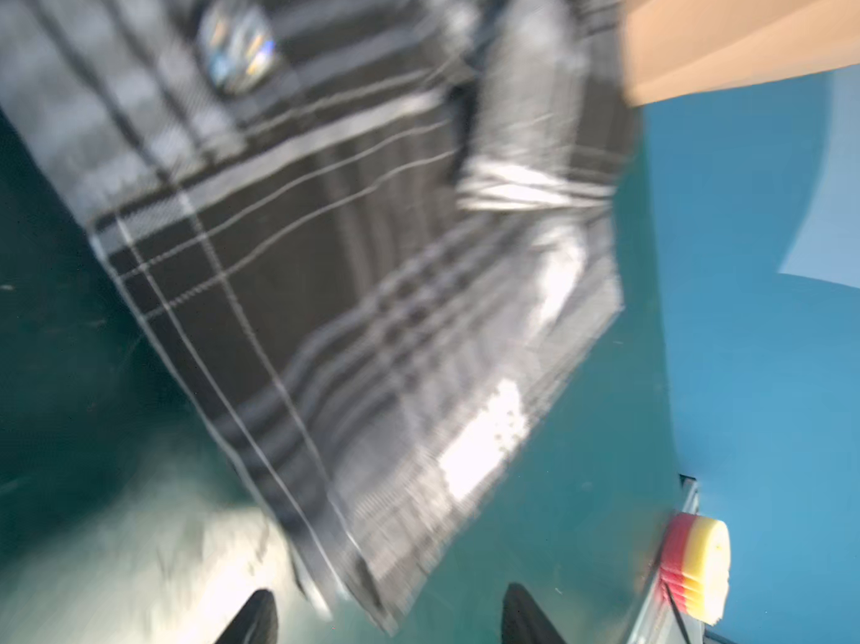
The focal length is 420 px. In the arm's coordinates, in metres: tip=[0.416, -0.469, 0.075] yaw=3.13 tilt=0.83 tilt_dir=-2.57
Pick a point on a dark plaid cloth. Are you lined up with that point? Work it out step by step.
Dark plaid cloth: at (371, 323)
Where the gripper would land if it went straight down: (308, 511)
Offset right in the picture ~ 0.020 m
Offset up in the picture ~ 0.051 m
Picture right, in the arm's axes = (cos(yaw), sin(yaw)) = (cos(3.13), sin(3.13)) = (-1.000, 0.012)
Picture up, in the arm's axes = (-sin(yaw), cos(yaw)) = (-0.012, -1.000)
Move = offset right * picture right + offset up * picture up = 0.020 * (-1.000, 0.012) + 0.051 * (-0.012, -1.000) = (-0.021, -0.051) m
Target = tip + move = (0.416, -0.469) + (-0.021, -0.051) = (0.395, -0.520) m
Length of the move = sqrt((-0.021)**2 + (-0.051)**2) = 0.055 m
Lined up (within 0.02 m)? 0.055 >= 0.02, so no
